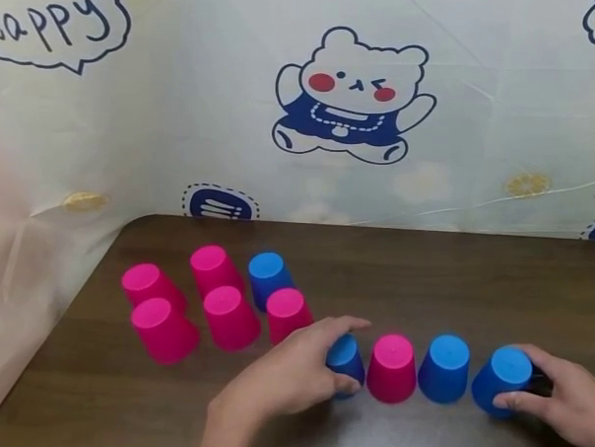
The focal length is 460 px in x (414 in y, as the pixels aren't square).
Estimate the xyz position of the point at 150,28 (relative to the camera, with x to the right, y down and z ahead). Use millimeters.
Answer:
(-151, -224, 498)

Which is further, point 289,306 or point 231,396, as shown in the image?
point 289,306

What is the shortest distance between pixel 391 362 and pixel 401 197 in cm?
27.3

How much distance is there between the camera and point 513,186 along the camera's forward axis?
1.958ft

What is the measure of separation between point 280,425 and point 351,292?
0.664 feet

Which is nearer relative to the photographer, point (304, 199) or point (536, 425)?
point (536, 425)

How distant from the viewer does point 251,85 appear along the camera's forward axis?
548 millimetres

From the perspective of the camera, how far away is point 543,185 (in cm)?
57.9

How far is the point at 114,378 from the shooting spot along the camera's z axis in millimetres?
632

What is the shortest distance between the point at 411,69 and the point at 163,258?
46.6 centimetres

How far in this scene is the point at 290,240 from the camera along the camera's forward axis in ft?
2.488

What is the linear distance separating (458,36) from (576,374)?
0.393 m

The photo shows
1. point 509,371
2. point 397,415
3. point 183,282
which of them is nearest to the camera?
point 509,371

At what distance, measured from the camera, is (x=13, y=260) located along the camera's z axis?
2.216 feet

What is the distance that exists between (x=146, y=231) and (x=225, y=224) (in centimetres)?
12.5

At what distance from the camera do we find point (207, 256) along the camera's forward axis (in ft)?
2.079

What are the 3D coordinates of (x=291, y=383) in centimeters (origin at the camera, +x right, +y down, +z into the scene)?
(-0.3, 15.1, 42.1)

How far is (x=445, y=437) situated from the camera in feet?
1.675

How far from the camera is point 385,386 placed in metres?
0.555

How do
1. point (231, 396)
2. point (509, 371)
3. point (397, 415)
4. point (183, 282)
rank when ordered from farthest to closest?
point (183, 282) → point (397, 415) → point (509, 371) → point (231, 396)

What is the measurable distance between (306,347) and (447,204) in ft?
1.114

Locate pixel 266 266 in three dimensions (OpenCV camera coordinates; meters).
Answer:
(-0.037, 0.059, 0.617)
